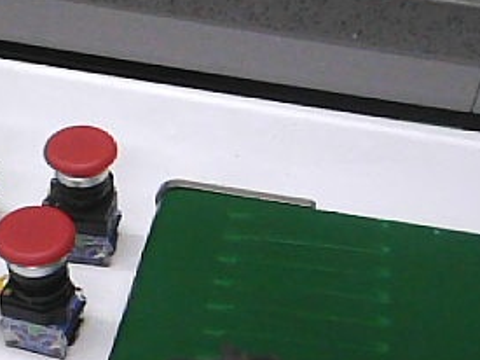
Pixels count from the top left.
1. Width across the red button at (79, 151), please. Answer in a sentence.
The physical width of the red button at (79, 151) comes out to 37 mm.
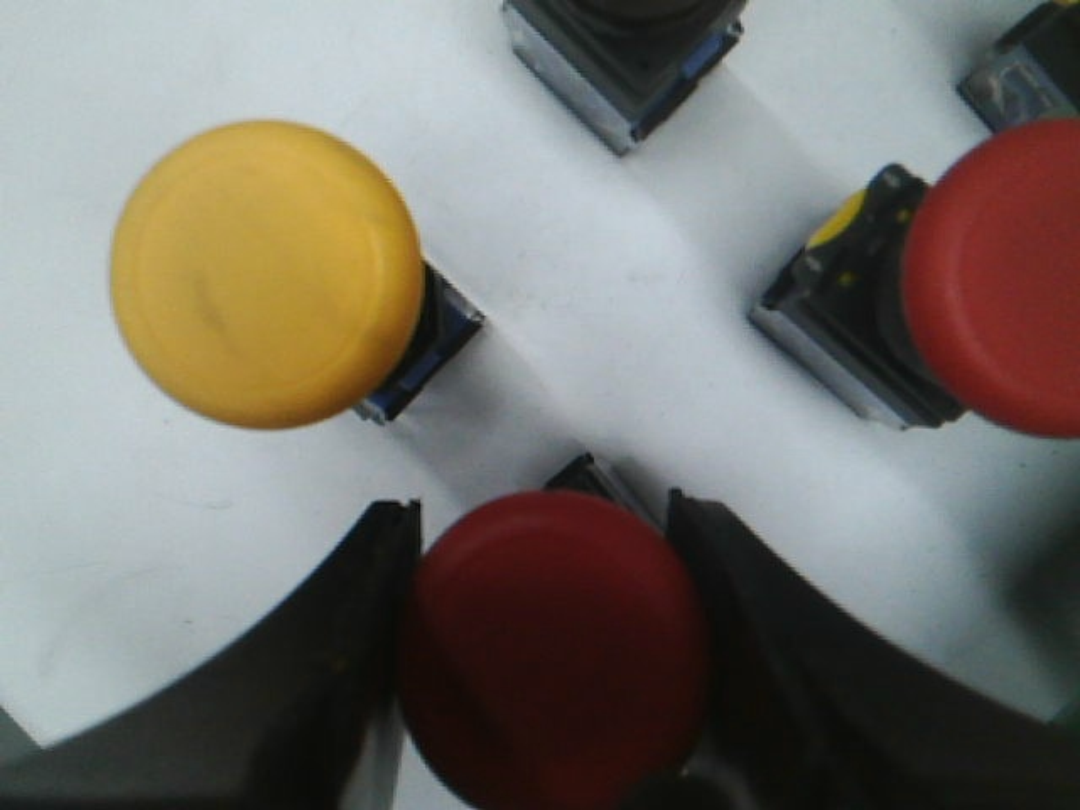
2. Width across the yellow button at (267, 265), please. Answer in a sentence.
The physical width of the yellow button at (267, 265) comes out to 38 mm.
